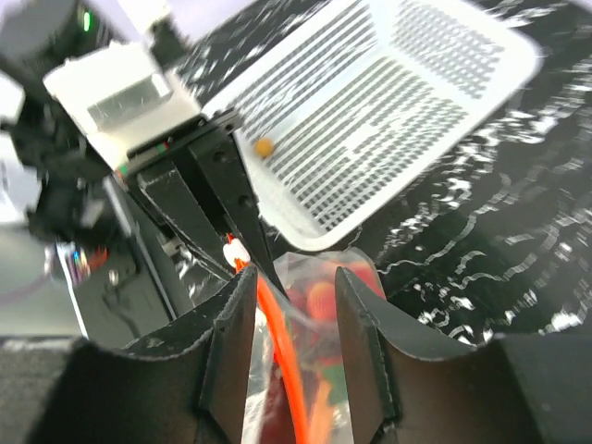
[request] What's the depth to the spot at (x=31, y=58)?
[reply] Approximately 8 in.
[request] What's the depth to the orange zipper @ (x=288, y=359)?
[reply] Approximately 8 in.
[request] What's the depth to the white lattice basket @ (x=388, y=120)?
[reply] Approximately 20 in.
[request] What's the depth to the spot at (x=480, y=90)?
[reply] Approximately 19 in.
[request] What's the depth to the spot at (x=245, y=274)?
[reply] Approximately 5 in.
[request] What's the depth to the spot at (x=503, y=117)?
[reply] Approximately 19 in.
